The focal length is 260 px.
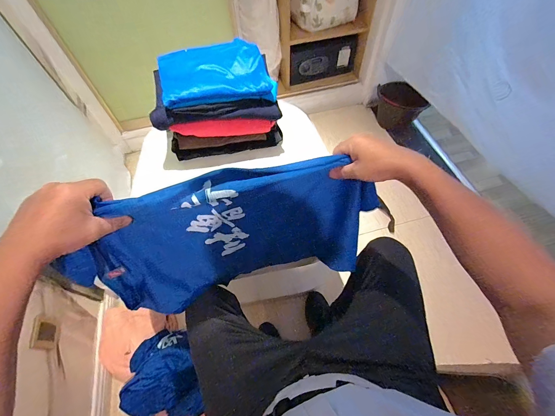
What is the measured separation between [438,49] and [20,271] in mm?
1604

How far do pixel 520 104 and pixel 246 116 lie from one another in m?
0.926

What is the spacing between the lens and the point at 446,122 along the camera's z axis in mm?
1444

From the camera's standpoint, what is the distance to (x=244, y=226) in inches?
22.46

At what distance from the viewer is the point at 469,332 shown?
0.973m

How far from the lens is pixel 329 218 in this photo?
0.570 meters

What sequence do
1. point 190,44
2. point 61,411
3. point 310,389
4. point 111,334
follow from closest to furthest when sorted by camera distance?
point 310,389, point 61,411, point 111,334, point 190,44

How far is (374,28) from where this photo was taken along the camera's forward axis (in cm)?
149.0

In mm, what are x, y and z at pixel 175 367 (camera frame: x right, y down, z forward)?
(-358, 560, 927)

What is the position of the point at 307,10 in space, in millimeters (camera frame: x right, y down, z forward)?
(157, -1054, 1404)

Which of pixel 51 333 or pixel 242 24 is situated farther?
pixel 242 24

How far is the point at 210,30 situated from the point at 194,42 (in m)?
0.104

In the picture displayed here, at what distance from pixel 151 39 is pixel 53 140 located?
0.690m

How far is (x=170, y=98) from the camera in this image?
605 mm

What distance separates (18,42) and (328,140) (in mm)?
1507

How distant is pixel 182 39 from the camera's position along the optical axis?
1299 millimetres

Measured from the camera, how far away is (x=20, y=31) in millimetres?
1009

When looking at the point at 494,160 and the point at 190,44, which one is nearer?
the point at 494,160

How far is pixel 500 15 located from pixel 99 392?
1.865m

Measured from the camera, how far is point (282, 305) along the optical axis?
107.0 centimetres

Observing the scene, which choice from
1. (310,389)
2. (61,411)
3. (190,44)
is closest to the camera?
(310,389)

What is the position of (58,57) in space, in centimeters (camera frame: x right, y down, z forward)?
(-95.9, -65.7, 115.1)

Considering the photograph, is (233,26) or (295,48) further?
(295,48)
